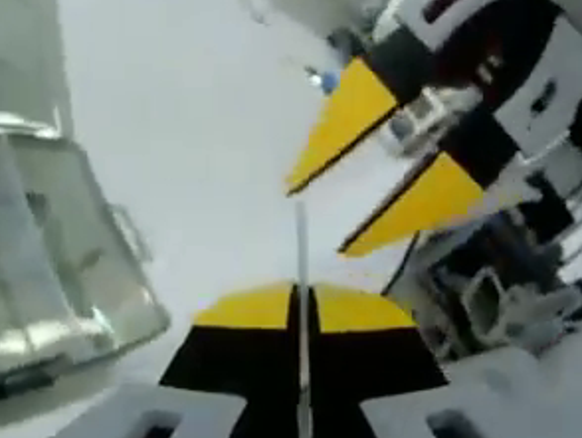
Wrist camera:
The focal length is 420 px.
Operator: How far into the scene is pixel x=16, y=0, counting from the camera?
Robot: 19.9 centimeters.
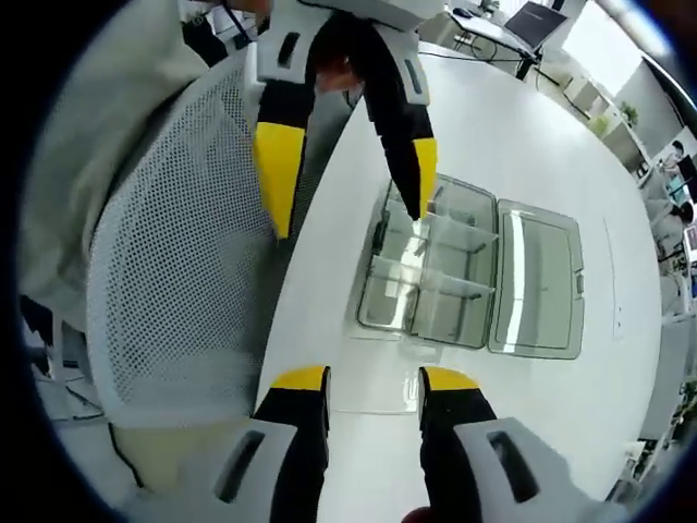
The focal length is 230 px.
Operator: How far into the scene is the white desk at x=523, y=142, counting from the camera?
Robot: 31.9 centimeters.
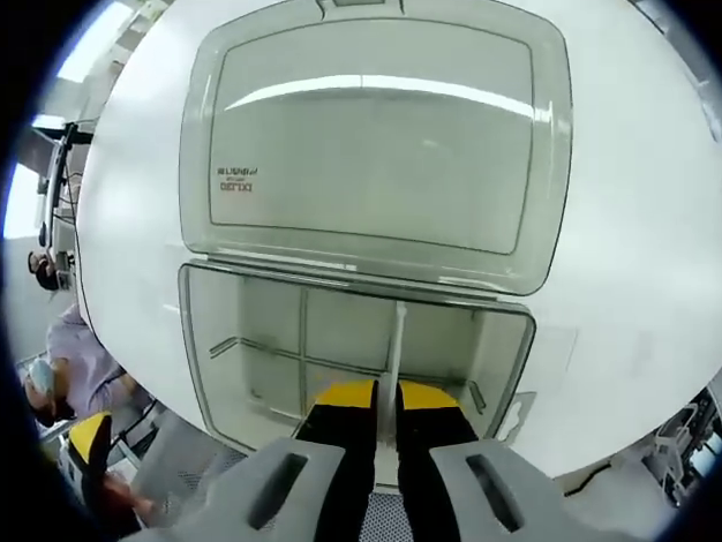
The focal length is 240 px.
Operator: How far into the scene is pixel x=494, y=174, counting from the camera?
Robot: 7.3 centimeters.
